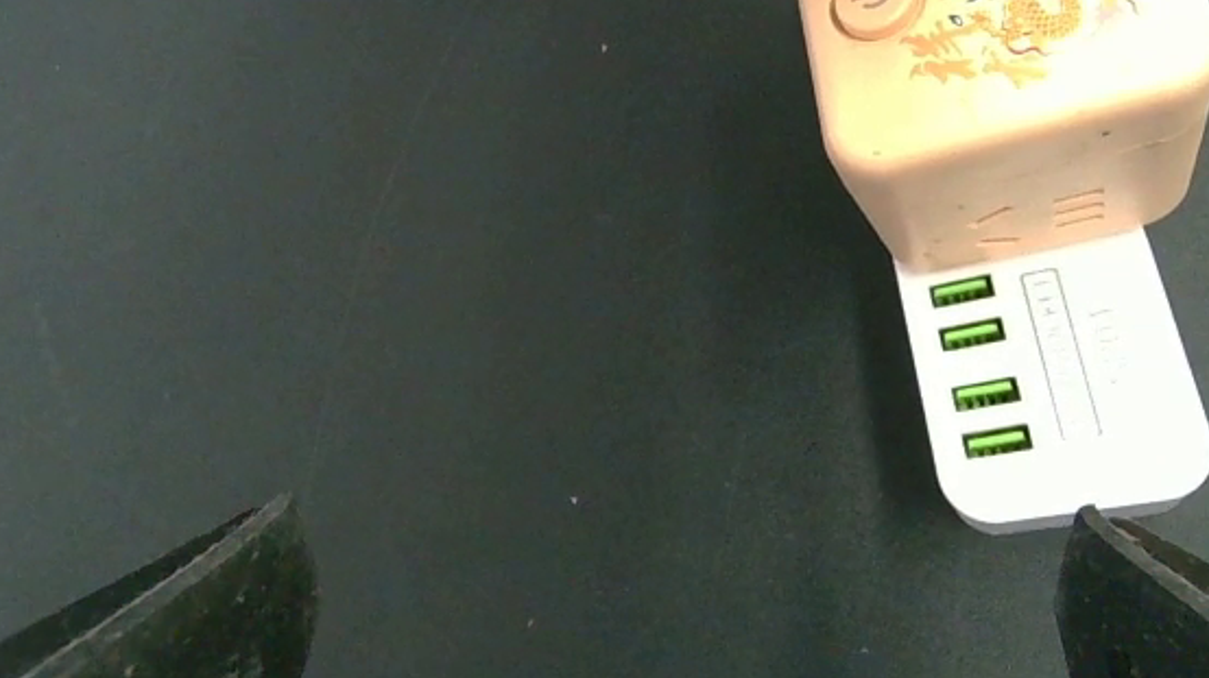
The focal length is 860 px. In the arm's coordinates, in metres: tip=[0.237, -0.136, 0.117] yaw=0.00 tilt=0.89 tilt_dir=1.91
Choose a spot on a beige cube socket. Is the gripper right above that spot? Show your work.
Beige cube socket: at (1013, 25)
Spot straight below the gripper: (880, 588)
Gap right in the picture: about 0.042 m
Gap up in the picture: about 0.075 m
Picture right, in the arm's axes = (cos(yaw), sin(yaw)) = (cos(0.00), sin(0.00)) = (1.000, 0.000)
Picture up, in the arm's axes = (-sin(yaw), cos(yaw)) = (0.000, 1.000)
Move = gap right * picture right + gap up * picture up = 0.042 * (1.000, 0.000) + 0.075 * (0.000, 1.000) = (0.042, 0.075) m
Target = tip + move = (0.237, -0.136) + (0.042, 0.075) = (0.279, -0.061) m
Length of the move = sqrt(0.042^2 + 0.075^2) = 0.086 m
Lined up (within 0.02 m)? 0.086 >= 0.02, so no
